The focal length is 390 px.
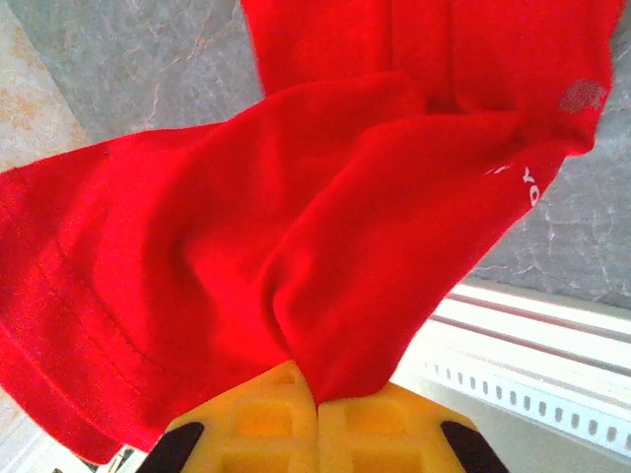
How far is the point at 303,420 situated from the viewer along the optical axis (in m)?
0.065

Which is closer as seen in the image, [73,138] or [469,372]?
[469,372]

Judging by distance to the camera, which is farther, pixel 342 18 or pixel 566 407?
pixel 566 407

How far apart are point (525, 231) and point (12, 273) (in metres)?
0.247

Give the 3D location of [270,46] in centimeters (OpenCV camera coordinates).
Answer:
(-3.1, -11.6, 23.9)

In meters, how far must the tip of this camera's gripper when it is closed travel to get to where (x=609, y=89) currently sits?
0.167

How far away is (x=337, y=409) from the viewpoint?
0.224 ft

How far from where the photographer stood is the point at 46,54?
47.1 centimetres

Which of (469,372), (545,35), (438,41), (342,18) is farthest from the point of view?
(469,372)

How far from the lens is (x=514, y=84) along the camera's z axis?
0.572 feet

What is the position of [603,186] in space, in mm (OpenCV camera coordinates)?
(141, -23, 189)

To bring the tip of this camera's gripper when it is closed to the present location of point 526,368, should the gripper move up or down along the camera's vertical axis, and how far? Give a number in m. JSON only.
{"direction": "down", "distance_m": 0.067}

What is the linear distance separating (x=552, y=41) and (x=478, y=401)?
0.303 metres

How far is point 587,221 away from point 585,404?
0.154 m

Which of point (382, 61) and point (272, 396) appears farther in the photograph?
point (382, 61)

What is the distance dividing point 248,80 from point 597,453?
15.50 inches

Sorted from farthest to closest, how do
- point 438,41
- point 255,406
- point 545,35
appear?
point 438,41
point 545,35
point 255,406

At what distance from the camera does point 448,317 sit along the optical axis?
1.014ft

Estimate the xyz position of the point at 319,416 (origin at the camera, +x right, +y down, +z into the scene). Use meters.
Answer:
(0.000, 0.031, 0.066)

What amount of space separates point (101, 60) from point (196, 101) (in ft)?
0.485

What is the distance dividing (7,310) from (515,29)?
224 mm

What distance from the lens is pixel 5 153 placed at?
547 mm

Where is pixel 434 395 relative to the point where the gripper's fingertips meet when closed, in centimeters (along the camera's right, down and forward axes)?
(11.5, 12.8, 29.1)

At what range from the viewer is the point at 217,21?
10.91 inches

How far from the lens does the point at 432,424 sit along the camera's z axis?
0.206 feet

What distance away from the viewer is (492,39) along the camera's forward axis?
0.566 feet

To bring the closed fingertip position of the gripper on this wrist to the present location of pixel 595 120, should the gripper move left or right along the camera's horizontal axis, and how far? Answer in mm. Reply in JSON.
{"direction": "right", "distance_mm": 120}
